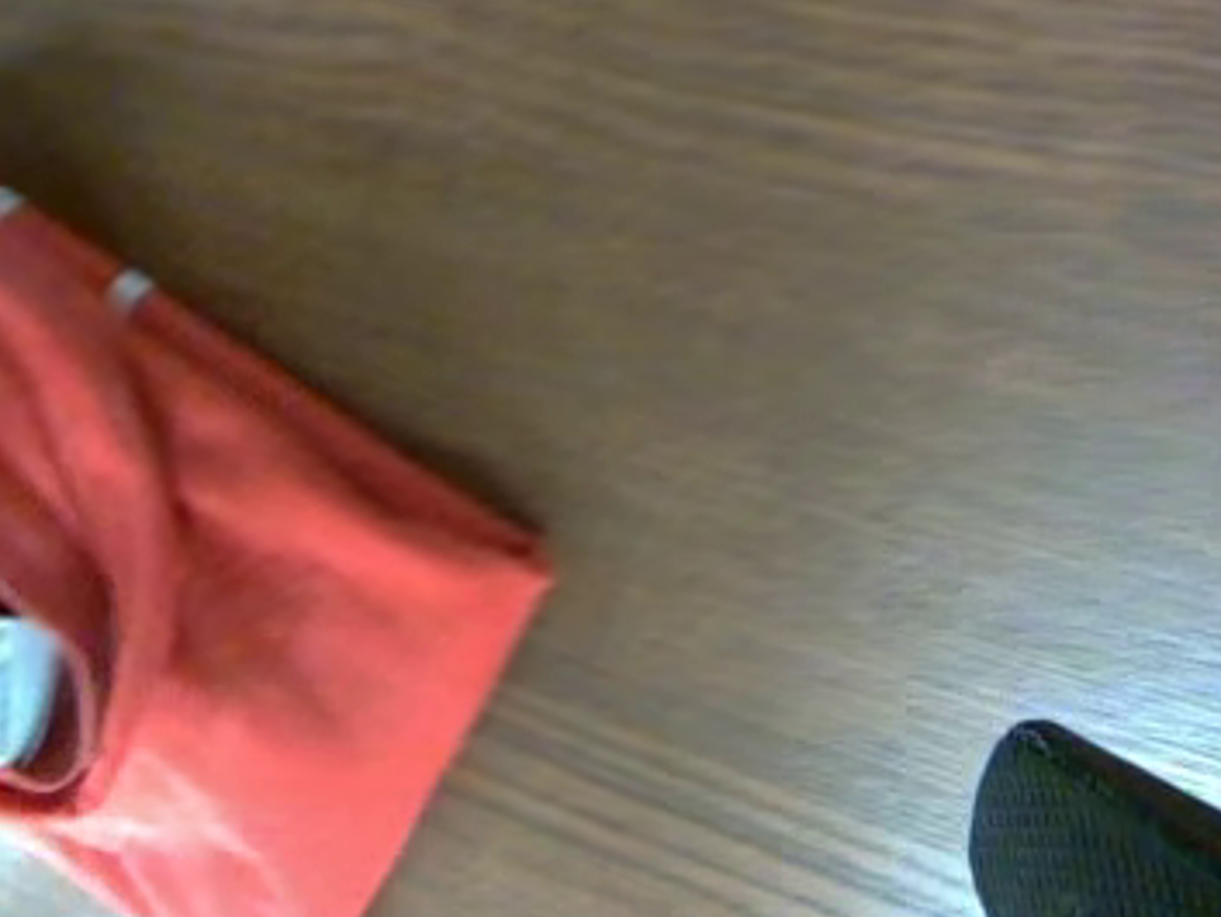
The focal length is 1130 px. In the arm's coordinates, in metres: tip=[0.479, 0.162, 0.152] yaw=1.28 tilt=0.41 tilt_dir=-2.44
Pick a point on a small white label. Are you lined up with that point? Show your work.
Small white label: pixel (5, 645)
Going straight down, the gripper lands at: (713, 380)
Gap right in the image ≈ -0.141 m
Gap up in the image ≈ -0.058 m
Image right, in the arm's axes = (cos(yaw), sin(yaw)) = (cos(1.28), sin(1.28)) = (0.287, 0.958)
Image up, in the arm's axes = (-sin(yaw), cos(yaw)) = (-0.958, 0.287)
Move = gap right × image right + gap up × image up = -0.141 × (0.287, 0.958) + (-0.058) × (-0.958, 0.287) = (0.015, -0.152) m
Goal = tip + move = (0.479, 0.162) + (0.015, -0.152) = (0.494, 0.010) m
Distance to move = √(0.015² + (-0.152)²) = 0.153 m
Lined up (within 0.02 m)? 0.153 ≥ 0.02, so no
